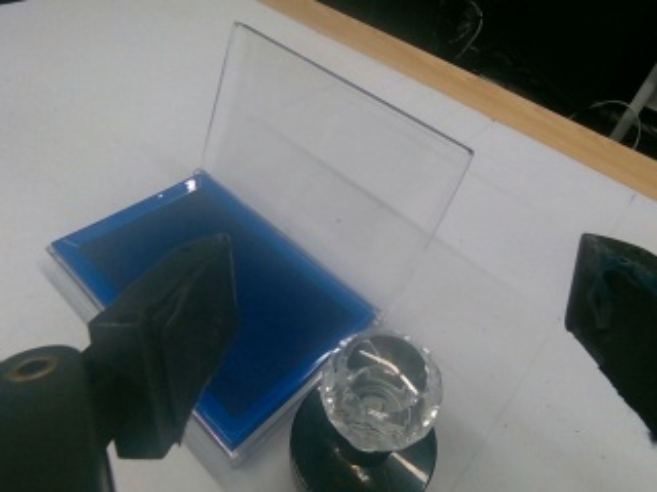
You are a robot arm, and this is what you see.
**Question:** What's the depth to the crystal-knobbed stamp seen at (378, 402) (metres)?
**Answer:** Estimated at 0.118 metres.

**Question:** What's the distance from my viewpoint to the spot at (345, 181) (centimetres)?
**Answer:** Looks like 21.0 centimetres.

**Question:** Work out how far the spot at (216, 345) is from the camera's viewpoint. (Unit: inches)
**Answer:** Somewhere near 3.5 inches.

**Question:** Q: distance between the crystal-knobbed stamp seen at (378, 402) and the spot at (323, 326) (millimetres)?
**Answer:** Roughly 81 millimetres in a straight line.

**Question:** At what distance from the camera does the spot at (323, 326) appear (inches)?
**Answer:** 7.8 inches, roughly.

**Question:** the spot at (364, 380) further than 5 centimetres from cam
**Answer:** Yes

